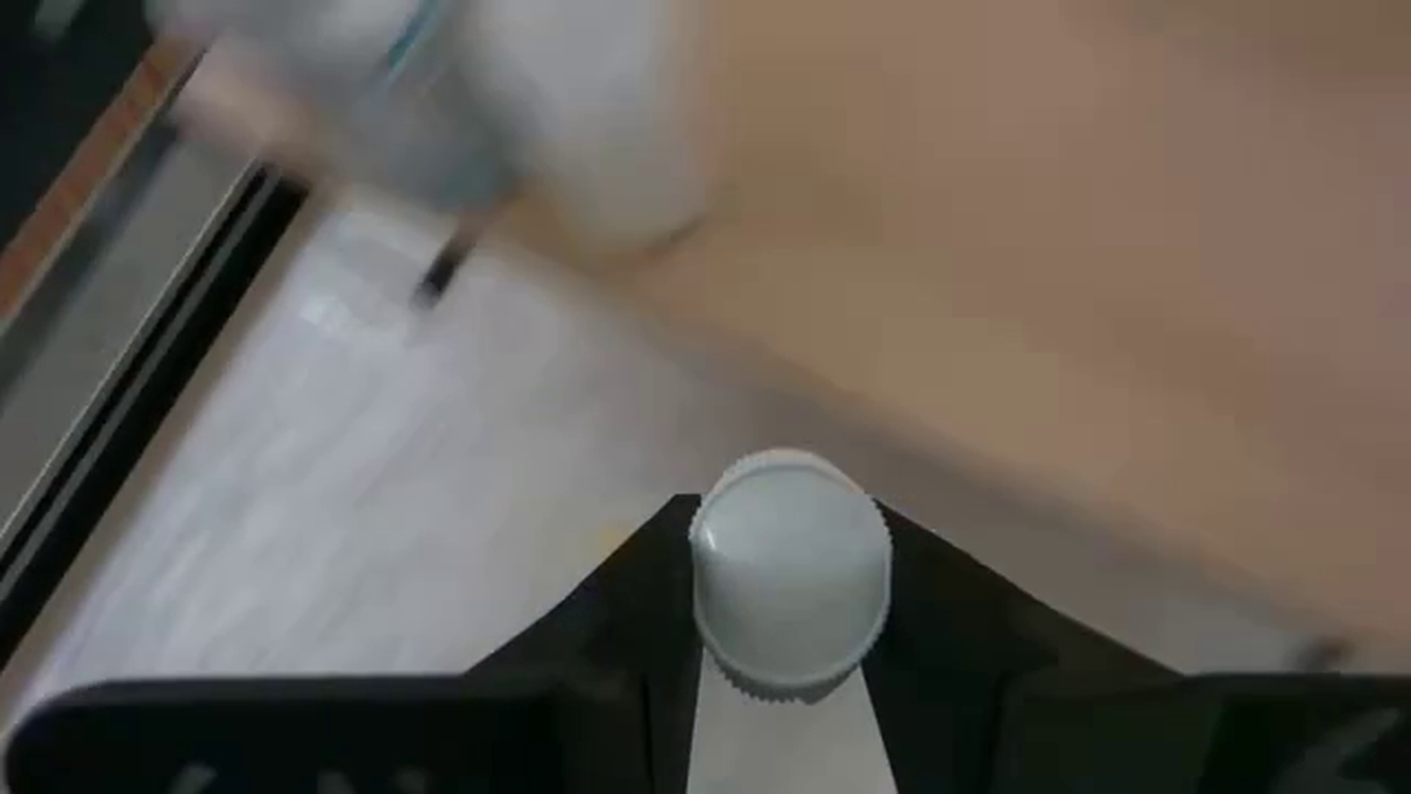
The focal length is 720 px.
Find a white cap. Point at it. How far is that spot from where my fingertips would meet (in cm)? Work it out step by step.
Where the fingertips would meet: pixel (778, 528), depth ≈ 11.0 cm
White cap: pixel (790, 543), depth ≈ 8.7 cm
Ahead = object depth - fingertip depth = 8.7 - 11.0 = -2.3 cm
Right of the fingertips ≈ -0.1 cm
Down from the fingertips ≈ -0.2 cm
Total distance = √(ahead² + right² + down²) = √((-2.3)² + (-0.1)² + (-0.2)²) = 2.3 cm
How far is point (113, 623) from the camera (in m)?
0.33
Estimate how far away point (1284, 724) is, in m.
0.04
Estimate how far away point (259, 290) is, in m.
0.35
